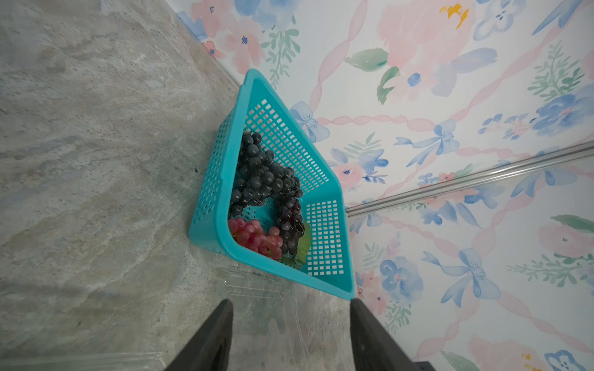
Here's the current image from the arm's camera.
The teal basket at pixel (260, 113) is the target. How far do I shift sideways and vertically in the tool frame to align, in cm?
left 5.4cm, then up 3.6cm

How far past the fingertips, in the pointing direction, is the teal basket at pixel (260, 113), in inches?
~12.1in

